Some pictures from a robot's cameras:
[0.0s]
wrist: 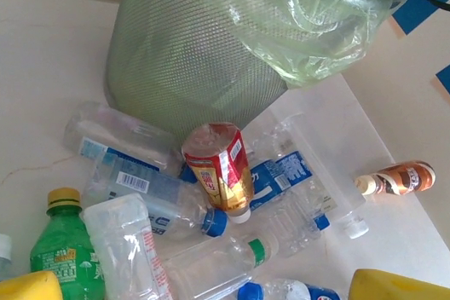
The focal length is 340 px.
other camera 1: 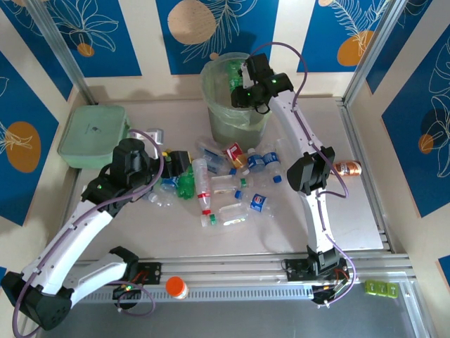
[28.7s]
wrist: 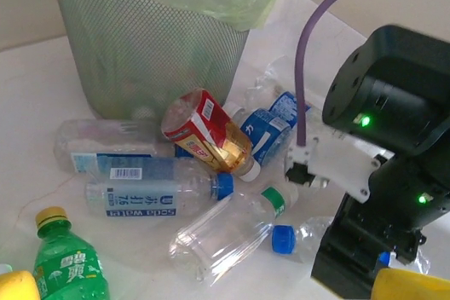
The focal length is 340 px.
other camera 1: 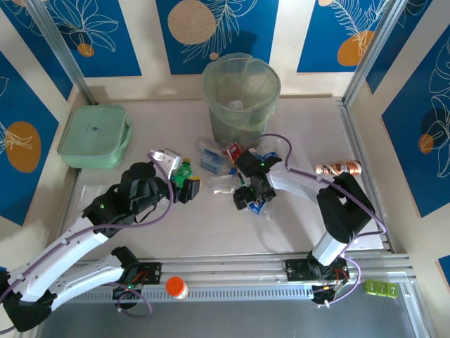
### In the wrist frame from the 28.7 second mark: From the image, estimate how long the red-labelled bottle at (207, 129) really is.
Around 11.0 cm

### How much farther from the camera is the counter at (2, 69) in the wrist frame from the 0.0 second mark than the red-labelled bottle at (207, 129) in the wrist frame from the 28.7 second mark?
5.4 cm

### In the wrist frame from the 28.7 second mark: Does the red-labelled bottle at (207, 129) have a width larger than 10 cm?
No

